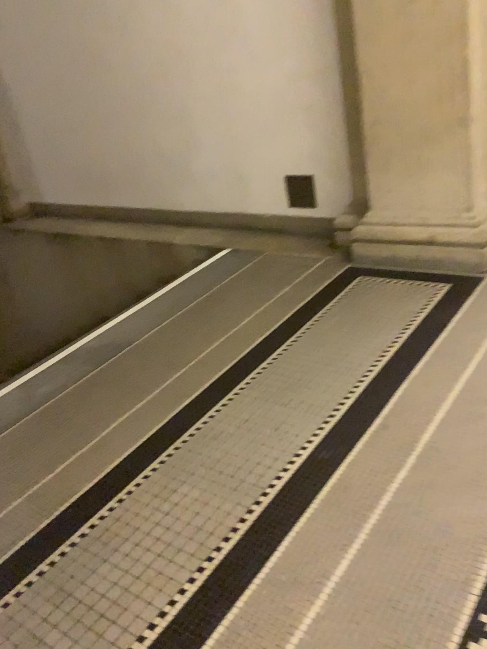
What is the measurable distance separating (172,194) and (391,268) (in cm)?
196

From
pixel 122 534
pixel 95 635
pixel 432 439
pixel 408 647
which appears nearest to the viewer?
pixel 408 647

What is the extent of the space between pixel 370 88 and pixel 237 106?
1098 millimetres

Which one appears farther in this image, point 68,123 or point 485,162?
point 68,123

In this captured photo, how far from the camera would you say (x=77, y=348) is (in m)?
3.13

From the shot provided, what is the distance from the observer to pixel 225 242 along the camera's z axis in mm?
4227

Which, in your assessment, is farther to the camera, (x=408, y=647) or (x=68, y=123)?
(x=68, y=123)

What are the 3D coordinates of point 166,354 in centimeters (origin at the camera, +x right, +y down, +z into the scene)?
(-36, 14, 290)

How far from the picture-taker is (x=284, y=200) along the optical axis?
398 cm

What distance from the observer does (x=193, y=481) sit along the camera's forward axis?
2.07 meters

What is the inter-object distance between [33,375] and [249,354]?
40.7 inches

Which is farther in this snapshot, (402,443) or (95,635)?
(402,443)

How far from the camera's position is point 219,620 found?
5.18 ft

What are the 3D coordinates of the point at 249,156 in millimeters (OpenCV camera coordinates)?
(37, -1087, 4011)

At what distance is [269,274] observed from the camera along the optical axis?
351 centimetres

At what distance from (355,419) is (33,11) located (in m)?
4.03

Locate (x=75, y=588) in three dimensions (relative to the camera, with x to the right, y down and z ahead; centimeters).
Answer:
(-46, 73, 175)

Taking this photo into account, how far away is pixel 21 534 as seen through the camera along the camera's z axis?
1978 mm

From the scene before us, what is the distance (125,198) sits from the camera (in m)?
4.90

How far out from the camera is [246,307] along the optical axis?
10.4 ft

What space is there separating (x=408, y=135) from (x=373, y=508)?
1.94 meters

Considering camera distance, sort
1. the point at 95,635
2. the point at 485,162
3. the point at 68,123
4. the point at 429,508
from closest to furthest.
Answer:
the point at 95,635 → the point at 429,508 → the point at 485,162 → the point at 68,123

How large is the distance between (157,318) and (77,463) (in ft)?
3.77
